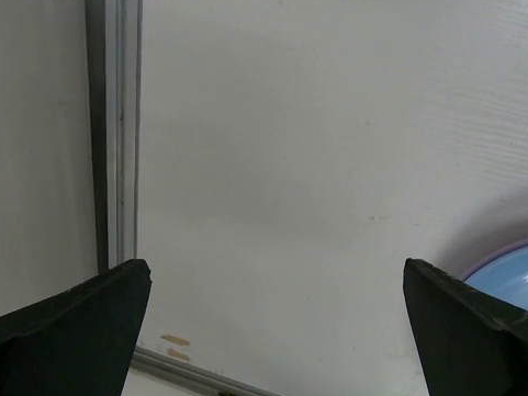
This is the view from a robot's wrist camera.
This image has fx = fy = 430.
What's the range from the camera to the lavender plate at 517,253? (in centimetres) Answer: 28.6 centimetres
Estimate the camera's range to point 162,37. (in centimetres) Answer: 32.8 centimetres
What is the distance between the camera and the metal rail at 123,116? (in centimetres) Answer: 37.3 centimetres
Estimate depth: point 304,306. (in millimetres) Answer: 367 millimetres
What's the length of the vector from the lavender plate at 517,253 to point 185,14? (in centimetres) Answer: 29.0 centimetres
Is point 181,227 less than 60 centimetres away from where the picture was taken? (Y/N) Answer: Y
